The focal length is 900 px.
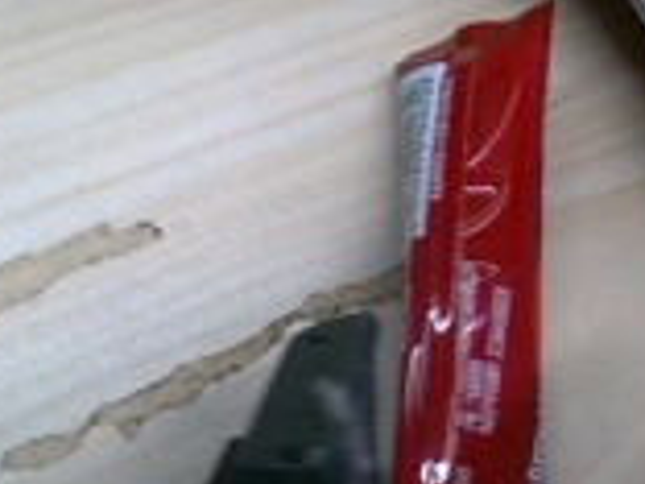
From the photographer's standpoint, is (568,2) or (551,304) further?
(568,2)

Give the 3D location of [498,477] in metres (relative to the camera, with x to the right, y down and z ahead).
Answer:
(0.021, 0.029, 0.106)

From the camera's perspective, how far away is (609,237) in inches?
5.42

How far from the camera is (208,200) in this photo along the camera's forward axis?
0.454 feet

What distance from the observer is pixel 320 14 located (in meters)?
0.16

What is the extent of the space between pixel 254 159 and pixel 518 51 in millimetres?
43

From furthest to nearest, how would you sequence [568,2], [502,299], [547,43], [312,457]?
[568,2]
[547,43]
[502,299]
[312,457]

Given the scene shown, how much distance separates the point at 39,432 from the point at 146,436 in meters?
0.01

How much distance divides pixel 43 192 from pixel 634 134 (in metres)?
0.09

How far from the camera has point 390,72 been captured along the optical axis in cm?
15.1

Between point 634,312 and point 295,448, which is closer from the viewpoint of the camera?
point 295,448

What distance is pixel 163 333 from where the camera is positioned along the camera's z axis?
128 millimetres

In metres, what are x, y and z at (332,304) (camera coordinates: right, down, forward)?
(0.002, 0.009, 0.131)

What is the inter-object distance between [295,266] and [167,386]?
0.03m

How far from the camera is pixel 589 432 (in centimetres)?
12.2

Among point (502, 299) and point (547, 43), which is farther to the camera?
point (547, 43)

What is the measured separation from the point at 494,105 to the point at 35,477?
0.08 metres

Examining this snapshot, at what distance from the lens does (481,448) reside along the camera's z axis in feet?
0.35

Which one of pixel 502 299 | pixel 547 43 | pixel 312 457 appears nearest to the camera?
pixel 312 457

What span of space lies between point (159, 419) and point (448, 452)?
4.1 centimetres

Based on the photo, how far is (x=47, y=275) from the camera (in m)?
0.13

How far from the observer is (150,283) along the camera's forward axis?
0.13m

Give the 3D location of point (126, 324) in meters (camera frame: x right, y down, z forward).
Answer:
(-0.027, 0.012, 0.128)
